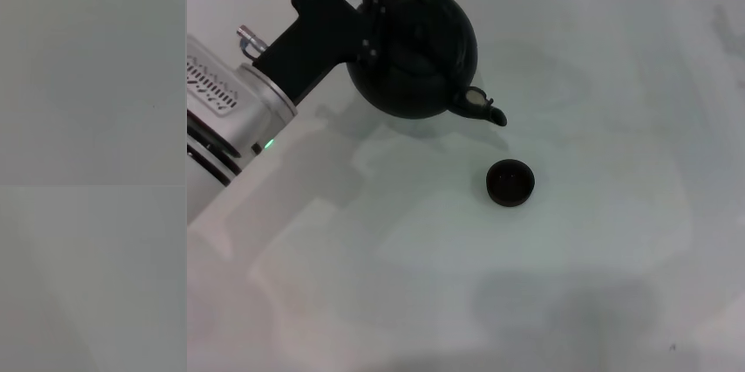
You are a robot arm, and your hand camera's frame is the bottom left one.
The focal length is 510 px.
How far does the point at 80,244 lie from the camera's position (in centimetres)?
44.0

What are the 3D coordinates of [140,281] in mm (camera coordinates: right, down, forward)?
(42, 2, 462)

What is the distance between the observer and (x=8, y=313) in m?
0.390

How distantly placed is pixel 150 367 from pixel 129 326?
0.039m

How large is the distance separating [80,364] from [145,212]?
15.8 cm

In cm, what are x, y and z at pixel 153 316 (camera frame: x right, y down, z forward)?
(5.3, 3.3, 45.9)

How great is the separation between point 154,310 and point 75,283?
0.079 metres

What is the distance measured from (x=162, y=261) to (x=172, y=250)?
17mm

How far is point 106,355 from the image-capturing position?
42.6cm

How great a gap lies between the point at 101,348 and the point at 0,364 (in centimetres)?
9.1

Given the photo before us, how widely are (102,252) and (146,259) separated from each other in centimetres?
4.6

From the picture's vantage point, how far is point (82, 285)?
16.98 inches

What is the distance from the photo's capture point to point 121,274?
1.487 feet

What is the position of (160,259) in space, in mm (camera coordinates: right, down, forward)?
(61, -18, 479)

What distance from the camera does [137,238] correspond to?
47.1 centimetres

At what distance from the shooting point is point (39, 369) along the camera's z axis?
391 mm

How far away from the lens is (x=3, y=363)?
0.377 metres

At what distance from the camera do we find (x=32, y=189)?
42.9cm
